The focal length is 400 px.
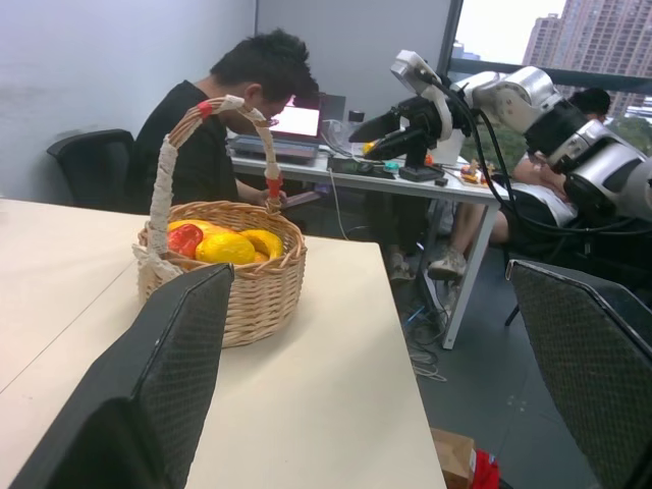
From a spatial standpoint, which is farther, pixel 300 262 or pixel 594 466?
pixel 300 262

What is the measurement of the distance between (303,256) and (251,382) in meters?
0.155

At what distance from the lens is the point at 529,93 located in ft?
1.290

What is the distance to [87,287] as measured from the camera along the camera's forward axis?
49.4cm

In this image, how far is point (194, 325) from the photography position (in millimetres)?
75

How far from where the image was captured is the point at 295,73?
0.925 meters

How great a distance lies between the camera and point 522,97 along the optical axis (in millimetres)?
401

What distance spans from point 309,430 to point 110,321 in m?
0.260

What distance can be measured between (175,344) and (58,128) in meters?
1.056

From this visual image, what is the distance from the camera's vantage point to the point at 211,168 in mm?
908

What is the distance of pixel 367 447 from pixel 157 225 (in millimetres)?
281

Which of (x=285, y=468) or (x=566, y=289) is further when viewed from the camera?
(x=285, y=468)

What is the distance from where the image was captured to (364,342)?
18.30 inches

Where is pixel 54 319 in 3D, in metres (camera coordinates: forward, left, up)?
(0.440, 0.300, -0.082)

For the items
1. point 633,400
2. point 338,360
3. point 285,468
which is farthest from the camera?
point 338,360

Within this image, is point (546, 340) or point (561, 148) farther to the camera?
point (561, 148)

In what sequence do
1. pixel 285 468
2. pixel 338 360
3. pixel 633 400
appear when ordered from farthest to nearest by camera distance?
pixel 338 360 > pixel 285 468 > pixel 633 400

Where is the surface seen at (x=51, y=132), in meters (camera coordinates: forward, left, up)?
(0.888, 0.612, 0.251)

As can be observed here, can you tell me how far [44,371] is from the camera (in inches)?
14.85

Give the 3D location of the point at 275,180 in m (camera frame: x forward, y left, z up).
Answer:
(0.497, 0.062, 0.080)

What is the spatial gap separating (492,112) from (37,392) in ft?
1.721

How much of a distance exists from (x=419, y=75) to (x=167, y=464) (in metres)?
0.443

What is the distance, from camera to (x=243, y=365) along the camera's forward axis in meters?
0.398
